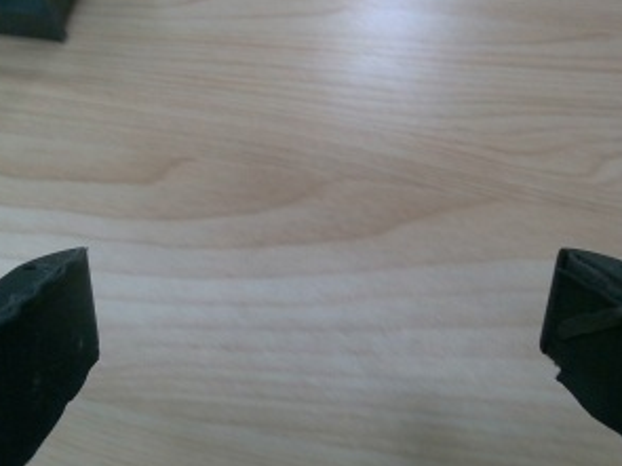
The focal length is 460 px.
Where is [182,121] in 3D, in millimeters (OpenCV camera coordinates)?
(-50, -43, 173)

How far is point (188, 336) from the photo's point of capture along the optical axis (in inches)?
5.23

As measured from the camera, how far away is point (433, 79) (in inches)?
7.44

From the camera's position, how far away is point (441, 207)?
6.27 inches

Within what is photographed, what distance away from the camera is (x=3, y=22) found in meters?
0.187

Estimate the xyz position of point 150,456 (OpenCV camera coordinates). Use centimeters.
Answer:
(-4.2, 5.9, 11.7)

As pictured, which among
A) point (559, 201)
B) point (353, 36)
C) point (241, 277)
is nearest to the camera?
point (241, 277)

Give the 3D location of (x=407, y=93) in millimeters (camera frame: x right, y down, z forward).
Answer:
(38, -55, 185)

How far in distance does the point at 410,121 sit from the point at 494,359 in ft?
0.299

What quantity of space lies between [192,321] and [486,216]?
0.102 metres

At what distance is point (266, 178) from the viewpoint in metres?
0.162

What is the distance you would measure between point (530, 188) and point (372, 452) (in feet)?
0.342

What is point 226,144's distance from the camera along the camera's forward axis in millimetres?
168

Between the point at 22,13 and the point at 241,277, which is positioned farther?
the point at 22,13

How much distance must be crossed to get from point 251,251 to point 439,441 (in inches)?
3.00

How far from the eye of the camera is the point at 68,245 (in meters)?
0.145

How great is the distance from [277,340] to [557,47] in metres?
0.173

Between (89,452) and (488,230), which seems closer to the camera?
(89,452)

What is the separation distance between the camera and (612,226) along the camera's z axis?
0.522 feet

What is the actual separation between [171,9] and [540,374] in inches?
8.05

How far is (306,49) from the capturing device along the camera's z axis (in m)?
0.195

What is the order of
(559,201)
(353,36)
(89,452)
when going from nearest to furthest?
1. (89,452)
2. (559,201)
3. (353,36)
